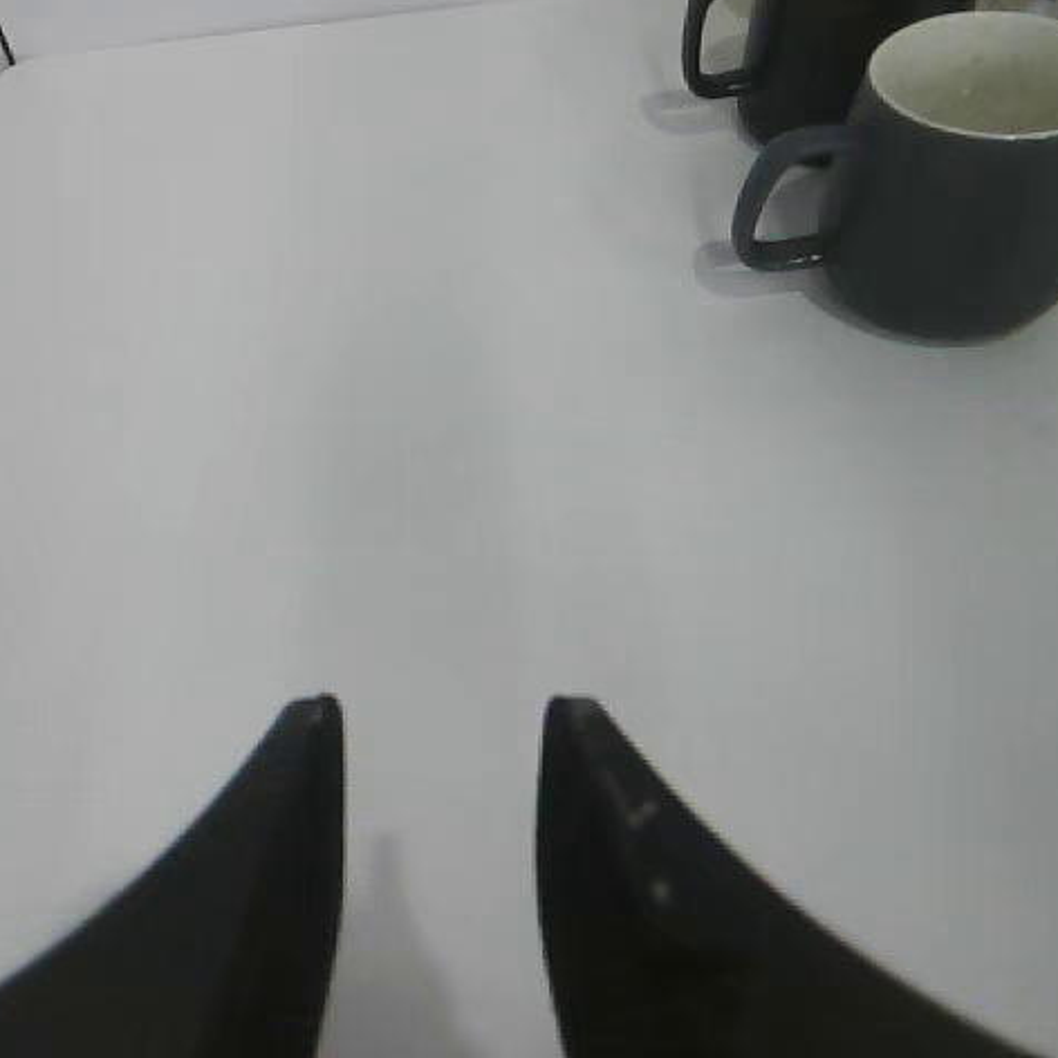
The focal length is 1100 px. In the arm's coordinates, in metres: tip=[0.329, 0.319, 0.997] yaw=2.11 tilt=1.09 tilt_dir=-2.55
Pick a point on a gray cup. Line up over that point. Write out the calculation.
Gray cup: at (969, 171)
Where the gripper would land: below the picture
Gap right in the picture ~ 0.156 m
Gap up in the picture ~ 0.245 m
Picture right, in the arm's axes = (cos(yaw), sin(yaw)) = (cos(2.11), sin(2.11)) = (-0.513, 0.858)
Picture up, in the arm's axes = (-sin(yaw), cos(yaw)) = (-0.858, -0.513)
Move = gap right * picture right + gap up * picture up = 0.156 * (-0.513, 0.858) + 0.245 * (-0.858, -0.513) = (-0.290, 0.008) m
New position = tip + move = (0.329, 0.319) + (-0.290, 0.008) = (0.039, 0.327) m
Distance to move = sqrt((-0.290)**2 + 0.008**2) = 0.290 m
Lined up already (within 0.02 m)? 0.290 >= 0.02, so no
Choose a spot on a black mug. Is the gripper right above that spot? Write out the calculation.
Black mug: at (792, 45)
Where the gripper would land: below the picture
Gap right in the picture ~ 0.135 m
Gap up in the picture ~ 0.375 m
Picture right, in the arm's axes = (cos(yaw), sin(yaw)) = (cos(2.11), sin(2.11)) = (-0.513, 0.858)
Picture up, in the arm's axes = (-sin(yaw), cos(yaw)) = (-0.858, -0.513)
Move = gap right * picture right + gap up * picture up = 0.135 * (-0.513, 0.858) + 0.375 * (-0.858, -0.513) = (-0.391, -0.077) m
New position = tip + move = (0.329, 0.319) + (-0.391, -0.077) = (-0.062, 0.242) m
Distance to move = sqrt((-0.391)**2 + (-0.077)**2) = 0.399 m
Lined up (within 0.02 m)? 0.399 >= 0.02, so no
